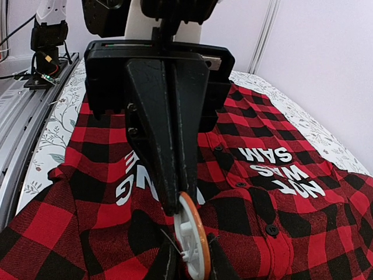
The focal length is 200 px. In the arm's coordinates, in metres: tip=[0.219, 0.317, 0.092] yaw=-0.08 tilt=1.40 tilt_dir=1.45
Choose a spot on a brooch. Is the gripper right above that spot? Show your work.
Brooch: at (192, 236)
Going straight down, the gripper lands at: (170, 274)
Gap right in the picture ≈ -0.005 m (measured in the arm's xy plane; from this camera angle, the point appears right of the landing spot)
Gap up in the picture ≈ -0.010 m (measured in the arm's xy plane; from this camera angle, the point appears above the landing spot)
Picture right, in the arm's axes = (cos(yaw), sin(yaw)) = (cos(-0.08), sin(-0.08)) = (0.997, -0.080)
Picture up, in the arm's axes = (-sin(yaw), cos(yaw)) = (0.080, 0.997)
Move = gap right × picture right + gap up × picture up = -0.005 × (0.997, -0.080) + (-0.010) × (0.080, 0.997) = (-0.006, -0.010) m
Target = tip + move = (0.219, 0.317) + (-0.006, -0.010) = (0.213, 0.307) m
Length of the move = √((-0.006)² + (-0.010)²) = 0.012 m
Lined up (within 0.02 m)? 0.012 < 0.02, so yes
